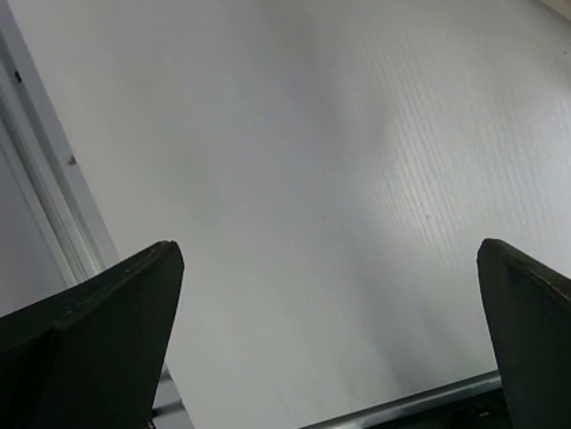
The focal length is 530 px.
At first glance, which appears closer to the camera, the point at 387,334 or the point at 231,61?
the point at 231,61

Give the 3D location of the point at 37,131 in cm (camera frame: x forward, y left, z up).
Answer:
(42.9, 19.6, 6.6)

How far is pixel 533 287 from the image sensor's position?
0.341 feet

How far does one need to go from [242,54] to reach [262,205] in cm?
11.0

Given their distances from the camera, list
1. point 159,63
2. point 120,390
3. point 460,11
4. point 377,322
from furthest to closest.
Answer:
point 377,322, point 159,63, point 460,11, point 120,390

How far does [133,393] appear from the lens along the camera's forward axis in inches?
4.69

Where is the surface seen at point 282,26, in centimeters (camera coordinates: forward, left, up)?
(36.7, 0.2, 13.2)

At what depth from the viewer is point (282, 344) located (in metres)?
0.425

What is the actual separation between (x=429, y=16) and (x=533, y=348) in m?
0.301

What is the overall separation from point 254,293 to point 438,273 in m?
0.142

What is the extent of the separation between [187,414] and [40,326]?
40.3 cm

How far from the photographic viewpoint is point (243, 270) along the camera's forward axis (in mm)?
414

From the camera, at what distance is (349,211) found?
1.290 ft

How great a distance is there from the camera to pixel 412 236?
392 millimetres

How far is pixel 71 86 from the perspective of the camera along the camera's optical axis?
39.6cm

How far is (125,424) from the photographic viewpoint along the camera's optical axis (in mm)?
115

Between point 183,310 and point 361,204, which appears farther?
point 183,310

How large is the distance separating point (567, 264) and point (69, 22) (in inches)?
15.99

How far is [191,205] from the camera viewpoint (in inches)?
16.00

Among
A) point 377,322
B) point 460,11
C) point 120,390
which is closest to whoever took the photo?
point 120,390

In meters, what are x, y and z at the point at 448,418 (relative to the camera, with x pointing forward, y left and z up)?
(0.419, -0.130, -0.162)

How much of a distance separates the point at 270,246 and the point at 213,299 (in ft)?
0.207
